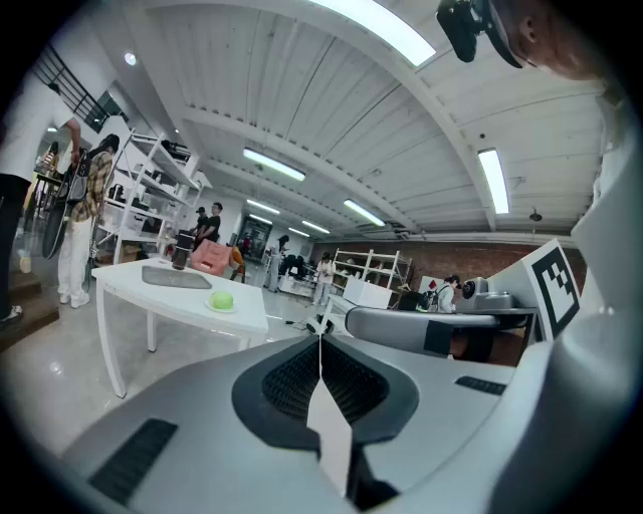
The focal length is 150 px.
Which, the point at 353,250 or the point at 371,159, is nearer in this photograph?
the point at 371,159

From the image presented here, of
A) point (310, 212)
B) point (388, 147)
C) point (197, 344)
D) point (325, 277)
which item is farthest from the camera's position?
point (310, 212)

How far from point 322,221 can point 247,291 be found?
5062 millimetres

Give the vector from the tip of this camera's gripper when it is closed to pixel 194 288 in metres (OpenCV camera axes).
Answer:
(-0.635, 0.098, 0.520)

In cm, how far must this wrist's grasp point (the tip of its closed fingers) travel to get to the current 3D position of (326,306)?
425.9

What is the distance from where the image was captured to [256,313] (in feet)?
2.179

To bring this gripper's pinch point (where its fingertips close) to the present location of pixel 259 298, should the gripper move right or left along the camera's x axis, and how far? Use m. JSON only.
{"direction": "left", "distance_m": 0.382}

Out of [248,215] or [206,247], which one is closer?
[206,247]

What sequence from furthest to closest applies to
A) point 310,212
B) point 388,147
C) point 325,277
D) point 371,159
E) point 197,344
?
point 310,212, point 325,277, point 371,159, point 388,147, point 197,344

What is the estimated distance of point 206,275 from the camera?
0.898 meters

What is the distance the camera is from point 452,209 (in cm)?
243.6

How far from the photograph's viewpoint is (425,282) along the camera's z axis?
2699 millimetres

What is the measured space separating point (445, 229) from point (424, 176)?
2.034 metres

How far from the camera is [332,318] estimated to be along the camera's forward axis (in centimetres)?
164.5

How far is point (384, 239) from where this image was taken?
471.7 centimetres

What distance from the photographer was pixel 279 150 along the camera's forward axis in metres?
2.225

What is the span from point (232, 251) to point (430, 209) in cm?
418.9

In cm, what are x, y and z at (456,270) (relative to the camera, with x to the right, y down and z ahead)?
(295.8, 26.2, 263.8)

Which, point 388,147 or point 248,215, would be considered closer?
point 388,147

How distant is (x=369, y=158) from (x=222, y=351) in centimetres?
326.6

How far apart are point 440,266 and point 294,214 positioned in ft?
16.188

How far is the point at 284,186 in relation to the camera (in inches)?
161.61

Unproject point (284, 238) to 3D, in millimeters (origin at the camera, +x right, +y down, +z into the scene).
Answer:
(-962, -554, 4113)

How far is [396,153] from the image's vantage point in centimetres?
184.0

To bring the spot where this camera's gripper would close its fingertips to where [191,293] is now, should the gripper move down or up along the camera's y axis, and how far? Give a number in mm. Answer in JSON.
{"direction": "down", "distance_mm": 109}

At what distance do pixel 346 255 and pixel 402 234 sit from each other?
236.9 cm

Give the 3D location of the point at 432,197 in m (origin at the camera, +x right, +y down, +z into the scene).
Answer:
(2.160, -1.177, 2.415)
